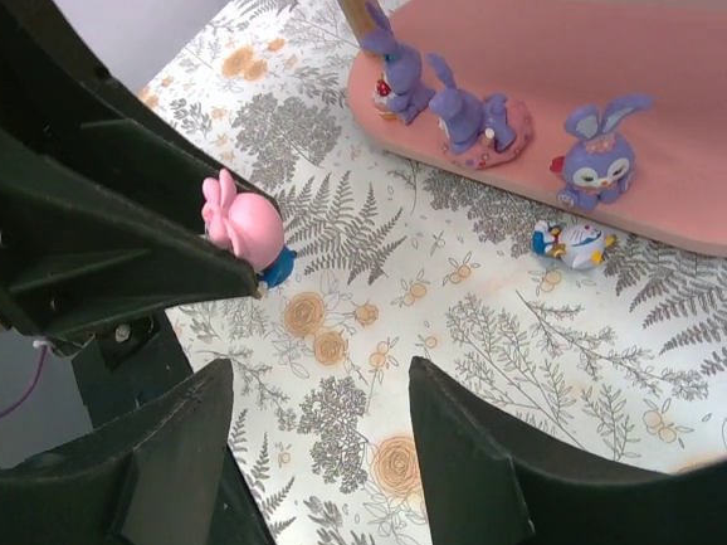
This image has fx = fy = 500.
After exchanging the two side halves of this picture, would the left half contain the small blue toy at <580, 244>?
Yes.

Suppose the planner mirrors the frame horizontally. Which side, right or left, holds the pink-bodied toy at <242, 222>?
Right.

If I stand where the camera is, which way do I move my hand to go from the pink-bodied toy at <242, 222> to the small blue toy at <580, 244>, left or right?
Right.

